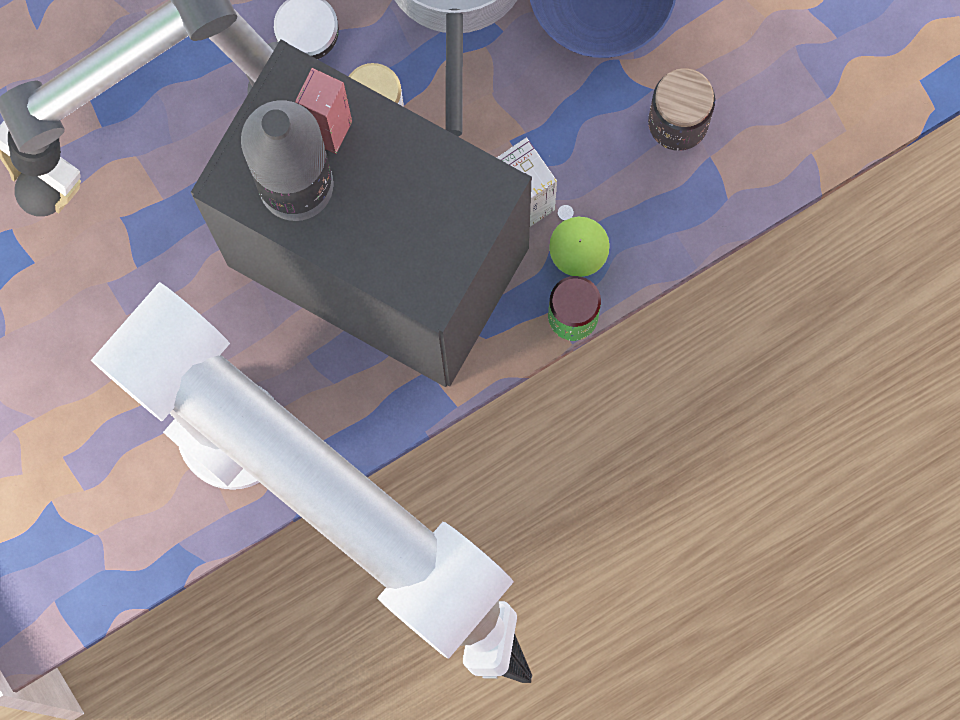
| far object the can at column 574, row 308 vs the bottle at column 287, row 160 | The can. |
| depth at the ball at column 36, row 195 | 3.76 meters. |
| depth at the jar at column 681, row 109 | 3.78 meters. |
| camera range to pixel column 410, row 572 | 3.37 meters. |
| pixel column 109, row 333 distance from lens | 3.88 meters. |
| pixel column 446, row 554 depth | 3.38 meters. |
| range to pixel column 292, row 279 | 3.67 meters. |
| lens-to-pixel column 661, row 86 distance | 3.78 meters. |
